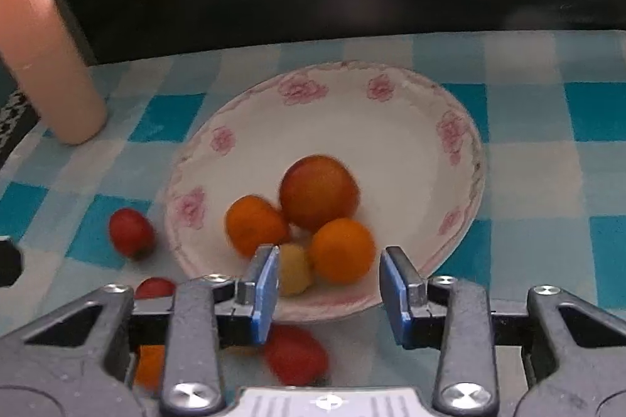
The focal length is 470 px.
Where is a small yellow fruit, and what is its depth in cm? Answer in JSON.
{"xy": [294, 270], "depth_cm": 22.2}
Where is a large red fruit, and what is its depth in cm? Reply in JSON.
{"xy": [319, 191], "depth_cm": 23.6}
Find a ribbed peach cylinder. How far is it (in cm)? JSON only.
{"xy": [31, 39], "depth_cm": 29.9}
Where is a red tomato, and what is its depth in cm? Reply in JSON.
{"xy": [131, 232], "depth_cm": 26.8}
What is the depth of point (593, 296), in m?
0.201
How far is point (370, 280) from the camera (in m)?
0.223
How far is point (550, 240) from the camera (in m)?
0.230
